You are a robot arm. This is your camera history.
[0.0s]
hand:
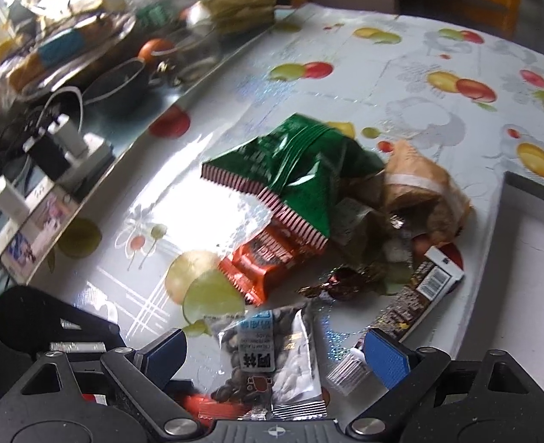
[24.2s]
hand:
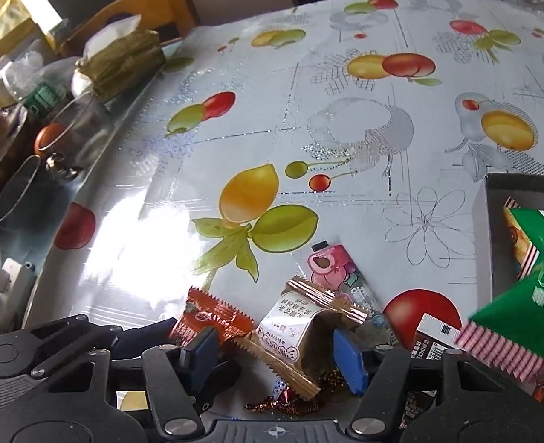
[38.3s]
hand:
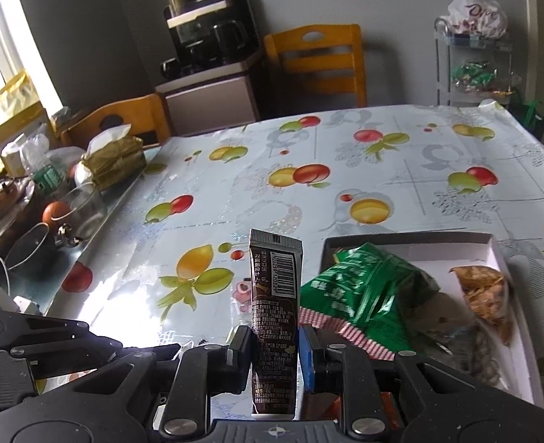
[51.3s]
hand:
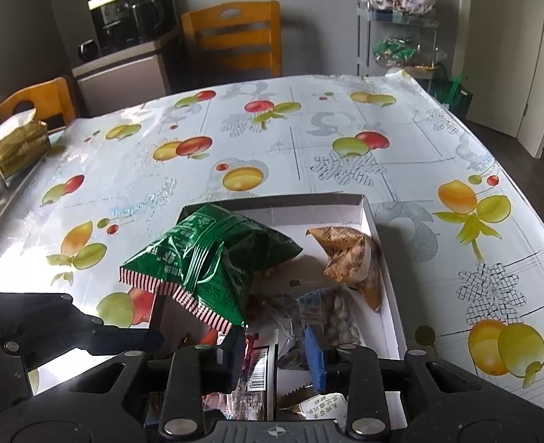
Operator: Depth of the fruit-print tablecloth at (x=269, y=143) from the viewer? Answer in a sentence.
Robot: Along the camera's viewing axis, the fruit-print tablecloth at (x=269, y=143) is 47.6 cm out.
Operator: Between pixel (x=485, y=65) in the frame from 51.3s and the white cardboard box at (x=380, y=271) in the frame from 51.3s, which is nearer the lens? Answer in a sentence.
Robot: Comparing the white cardboard box at (x=380, y=271) in the frame from 51.3s with pixel (x=485, y=65) in the frame from 51.3s, the nearer to the camera is the white cardboard box at (x=380, y=271) in the frame from 51.3s.
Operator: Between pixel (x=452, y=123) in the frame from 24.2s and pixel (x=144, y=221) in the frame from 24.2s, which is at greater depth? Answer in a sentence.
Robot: From the camera's viewpoint, the farther of pixel (x=452, y=123) in the frame from 24.2s and pixel (x=144, y=221) in the frame from 24.2s is pixel (x=144, y=221) in the frame from 24.2s.
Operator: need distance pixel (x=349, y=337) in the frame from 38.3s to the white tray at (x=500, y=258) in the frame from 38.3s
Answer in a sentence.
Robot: Measured in 3D, the distance from pixel (x=349, y=337) in the frame from 38.3s to the white tray at (x=500, y=258) in the frame from 38.3s is 19.0 cm.
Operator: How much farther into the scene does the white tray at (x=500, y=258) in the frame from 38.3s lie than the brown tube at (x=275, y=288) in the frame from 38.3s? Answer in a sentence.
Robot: How much farther the white tray at (x=500, y=258) in the frame from 38.3s is than the brown tube at (x=275, y=288) in the frame from 38.3s from the camera: 13.4 cm.
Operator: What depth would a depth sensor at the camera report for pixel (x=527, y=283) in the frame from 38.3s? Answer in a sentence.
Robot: Relative to the camera, pixel (x=527, y=283) in the frame from 38.3s sits at a depth of 26.3 cm.
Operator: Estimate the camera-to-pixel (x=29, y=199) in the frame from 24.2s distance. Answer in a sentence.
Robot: From where the picture was taken, pixel (x=29, y=199) in the frame from 24.2s is about 35.6 cm away.
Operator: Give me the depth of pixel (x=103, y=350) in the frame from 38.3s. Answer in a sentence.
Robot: Measured from the camera, pixel (x=103, y=350) in the frame from 38.3s is 15.4 cm away.
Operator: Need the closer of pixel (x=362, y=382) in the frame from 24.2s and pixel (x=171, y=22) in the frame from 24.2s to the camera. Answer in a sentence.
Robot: Out of pixel (x=362, y=382) in the frame from 24.2s and pixel (x=171, y=22) in the frame from 24.2s, closest to the camera is pixel (x=362, y=382) in the frame from 24.2s.
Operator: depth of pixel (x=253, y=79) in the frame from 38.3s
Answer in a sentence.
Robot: The distance between the lens and pixel (x=253, y=79) in the frame from 38.3s is 121.5 cm.
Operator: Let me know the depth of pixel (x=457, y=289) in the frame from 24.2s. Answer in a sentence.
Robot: Looking through the camera, pixel (x=457, y=289) in the frame from 24.2s is about 17.2 cm away.
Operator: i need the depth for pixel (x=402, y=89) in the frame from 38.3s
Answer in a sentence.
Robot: Pixel (x=402, y=89) in the frame from 38.3s is at a depth of 137.9 cm.
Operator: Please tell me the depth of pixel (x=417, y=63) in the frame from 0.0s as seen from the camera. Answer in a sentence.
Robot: Seen from the camera, pixel (x=417, y=63) in the frame from 0.0s lies at a depth of 40.0 cm.
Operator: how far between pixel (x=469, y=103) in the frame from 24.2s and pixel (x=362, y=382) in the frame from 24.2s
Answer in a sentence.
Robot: As the crow flies, pixel (x=469, y=103) in the frame from 24.2s to pixel (x=362, y=382) in the frame from 24.2s is 28.4 cm.
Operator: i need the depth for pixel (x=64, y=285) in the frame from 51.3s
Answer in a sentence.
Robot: From the lens, pixel (x=64, y=285) in the frame from 51.3s is about 32.2 cm away.
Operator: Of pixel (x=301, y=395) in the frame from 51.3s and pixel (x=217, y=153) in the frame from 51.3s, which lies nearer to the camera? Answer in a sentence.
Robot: Checking pixel (x=301, y=395) in the frame from 51.3s against pixel (x=217, y=153) in the frame from 51.3s, the one with less depth is pixel (x=301, y=395) in the frame from 51.3s.
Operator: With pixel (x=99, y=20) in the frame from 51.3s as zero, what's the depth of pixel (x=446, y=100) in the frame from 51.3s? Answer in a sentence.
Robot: With pixel (x=99, y=20) in the frame from 51.3s set to zero depth, pixel (x=446, y=100) in the frame from 51.3s sits at 21.5 cm.
